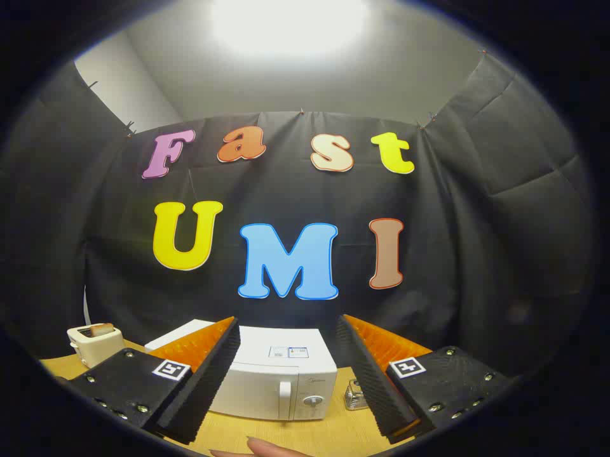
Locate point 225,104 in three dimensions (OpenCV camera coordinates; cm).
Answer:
(-81.1, -154.8, 173.7)

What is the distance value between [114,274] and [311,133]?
1.171 metres

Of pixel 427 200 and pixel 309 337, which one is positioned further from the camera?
pixel 427 200

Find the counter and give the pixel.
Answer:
[284, 435]

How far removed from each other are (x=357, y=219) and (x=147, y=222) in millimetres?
850

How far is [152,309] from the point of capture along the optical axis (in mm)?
603

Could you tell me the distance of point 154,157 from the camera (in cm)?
79.5

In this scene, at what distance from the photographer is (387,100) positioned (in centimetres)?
168.9

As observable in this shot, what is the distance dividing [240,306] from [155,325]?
1.330 ft

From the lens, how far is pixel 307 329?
0.574 m

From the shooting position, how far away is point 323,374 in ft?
0.957

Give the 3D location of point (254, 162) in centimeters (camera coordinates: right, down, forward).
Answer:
(-20.7, -31.9, 81.6)

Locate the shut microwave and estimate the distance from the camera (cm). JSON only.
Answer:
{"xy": [271, 377], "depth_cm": 28.1}

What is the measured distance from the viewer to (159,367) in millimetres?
55

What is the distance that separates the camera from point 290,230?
0.728 metres

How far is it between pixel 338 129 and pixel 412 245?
70.8 centimetres

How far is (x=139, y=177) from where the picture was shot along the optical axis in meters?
0.750

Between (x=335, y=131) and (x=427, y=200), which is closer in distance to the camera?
(x=427, y=200)
